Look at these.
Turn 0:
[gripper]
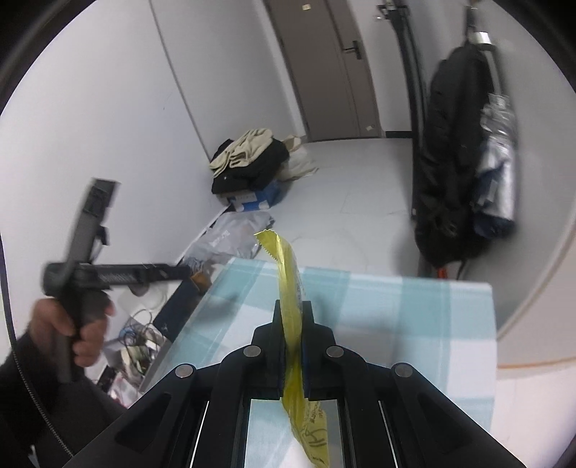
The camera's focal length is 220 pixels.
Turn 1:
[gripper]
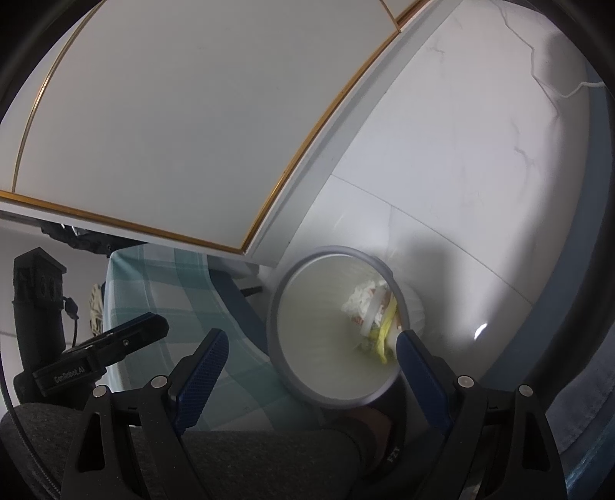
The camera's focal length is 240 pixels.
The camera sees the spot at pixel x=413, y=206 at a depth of 44cm.
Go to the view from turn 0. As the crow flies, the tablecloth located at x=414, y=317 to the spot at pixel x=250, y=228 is 91cm.
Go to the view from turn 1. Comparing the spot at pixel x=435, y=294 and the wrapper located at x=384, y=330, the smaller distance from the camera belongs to the wrapper located at x=384, y=330.
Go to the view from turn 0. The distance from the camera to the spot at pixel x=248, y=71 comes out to 137cm.
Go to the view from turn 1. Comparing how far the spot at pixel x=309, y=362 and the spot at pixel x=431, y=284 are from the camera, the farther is the spot at pixel x=431, y=284.
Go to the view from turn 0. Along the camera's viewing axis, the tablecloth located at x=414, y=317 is 23cm out.
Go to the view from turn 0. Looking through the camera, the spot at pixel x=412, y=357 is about 19cm away.
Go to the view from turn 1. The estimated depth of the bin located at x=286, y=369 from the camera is 30cm.
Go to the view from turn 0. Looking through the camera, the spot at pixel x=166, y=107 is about 84cm away.
